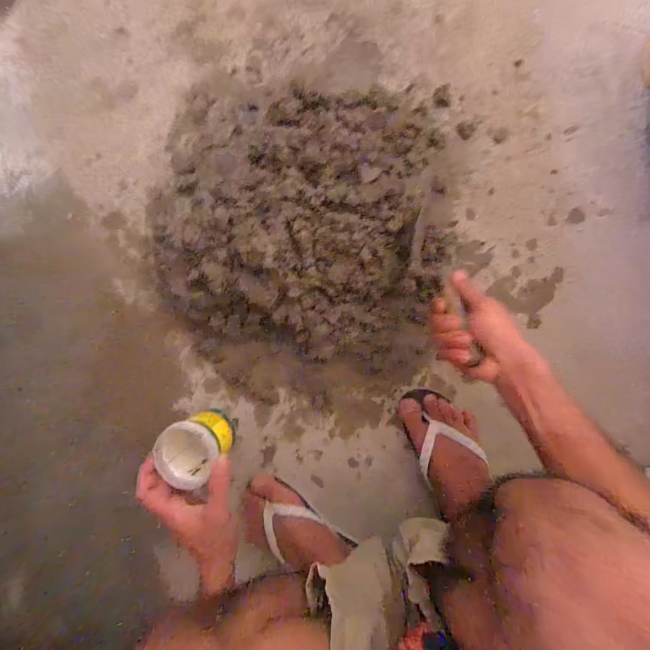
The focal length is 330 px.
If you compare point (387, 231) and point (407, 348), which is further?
point (407, 348)

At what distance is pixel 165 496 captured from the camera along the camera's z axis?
40.5 centimetres

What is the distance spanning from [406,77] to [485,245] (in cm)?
29.8

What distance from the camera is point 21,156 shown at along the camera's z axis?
22.72 inches

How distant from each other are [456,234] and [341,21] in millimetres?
390

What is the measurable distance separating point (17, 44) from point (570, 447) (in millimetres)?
1024

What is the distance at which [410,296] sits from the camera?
0.538 meters

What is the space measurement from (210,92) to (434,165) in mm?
389

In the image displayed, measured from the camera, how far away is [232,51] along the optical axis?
0.546m

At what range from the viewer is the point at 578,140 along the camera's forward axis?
1.722ft

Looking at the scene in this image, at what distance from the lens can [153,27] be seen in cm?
55.5

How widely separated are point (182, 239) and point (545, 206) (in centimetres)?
57.8

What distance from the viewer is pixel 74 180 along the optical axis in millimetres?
578

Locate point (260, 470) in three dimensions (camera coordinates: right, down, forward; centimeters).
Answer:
(-11.0, 24.9, 57.0)

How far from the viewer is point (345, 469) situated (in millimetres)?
575

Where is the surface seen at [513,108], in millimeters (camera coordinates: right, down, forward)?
(302, -347, 533)

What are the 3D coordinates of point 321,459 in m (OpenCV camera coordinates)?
(-0.006, 0.234, 0.578)

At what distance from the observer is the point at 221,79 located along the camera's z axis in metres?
0.550

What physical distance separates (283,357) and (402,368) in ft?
0.655

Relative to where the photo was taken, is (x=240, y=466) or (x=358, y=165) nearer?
(x=358, y=165)
